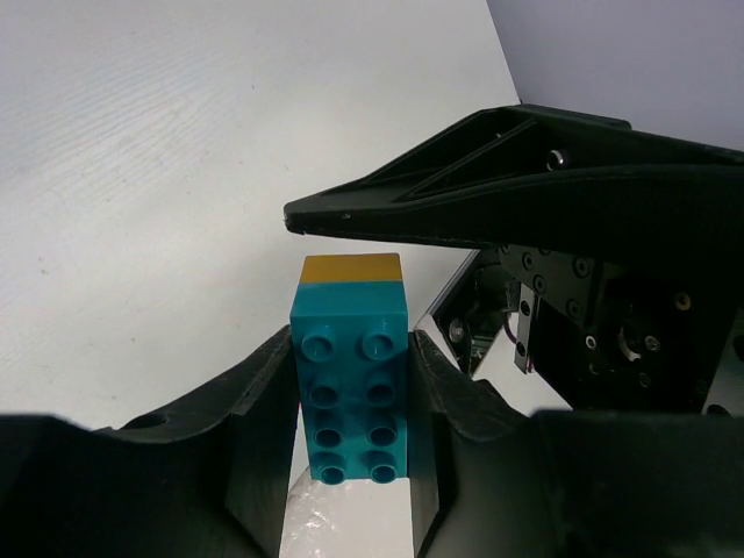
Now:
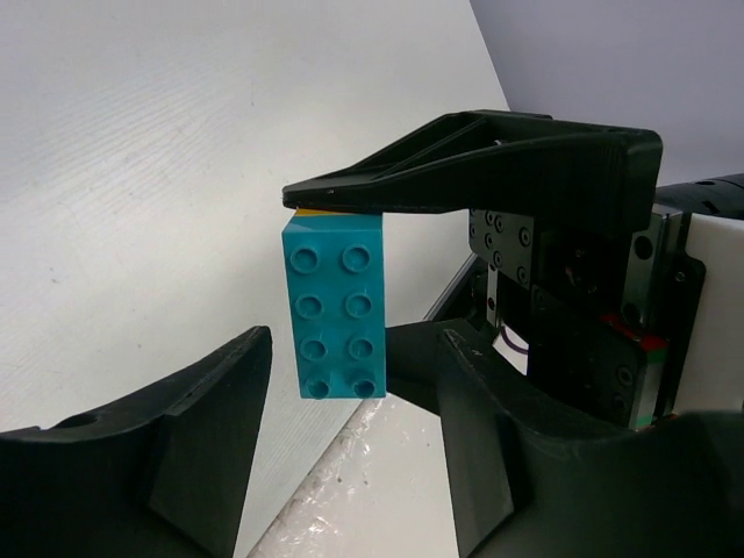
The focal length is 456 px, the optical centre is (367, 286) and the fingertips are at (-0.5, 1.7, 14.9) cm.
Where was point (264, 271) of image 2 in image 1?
[265, 265]
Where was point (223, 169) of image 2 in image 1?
[222, 155]
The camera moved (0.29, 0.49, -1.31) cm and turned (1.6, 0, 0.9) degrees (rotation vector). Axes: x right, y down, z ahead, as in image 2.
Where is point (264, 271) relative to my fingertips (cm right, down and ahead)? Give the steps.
Match in image 1: (265, 265)
Lens distortion: small
With the camera's turn undone = (265, 265) rotated by (-1.6, 0, -0.9) degrees = (265, 279)
Shift in y = 279 - 271 = 8 px, too small to triangulate
Depth by eye ~ 38.5 cm
Right of the camera = (x - centre x) * depth / focal length = (264 - 367) * 38.5 / 456 = -8.7 cm
Down from the camera = (y - centre y) * depth / focal length = (271 - 286) * 38.5 / 456 = -1.3 cm
Offset = (right, down, depth) - fingertips = (-8.7, -1.3, 38.5) - (-0.5, 1.7, 14.9) = (-8.2, -3.0, 23.6) cm
Between the fingers? no
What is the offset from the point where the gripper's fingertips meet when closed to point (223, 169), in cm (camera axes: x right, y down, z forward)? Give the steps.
Match in image 1: (222, 155)
Lens distortion: small
With the camera's turn undone = (222, 155) rotated by (-1.6, 0, -0.9) degrees = (221, 171)
Shift in x = 221 - 223 = -2 px, too small to triangulate
Depth by eye ~ 36.1 cm
Right of the camera = (x - centre x) * depth / focal length = (223 - 367) * 36.1 / 456 = -11.4 cm
Down from the camera = (y - centre y) * depth / focal length = (169 - 286) * 36.1 / 456 = -9.3 cm
Offset = (right, down, depth) - fingertips = (-11.4, -9.3, 36.1) - (-0.5, 1.7, 14.9) = (-10.9, -11.0, 21.2) cm
Between the fingers? no
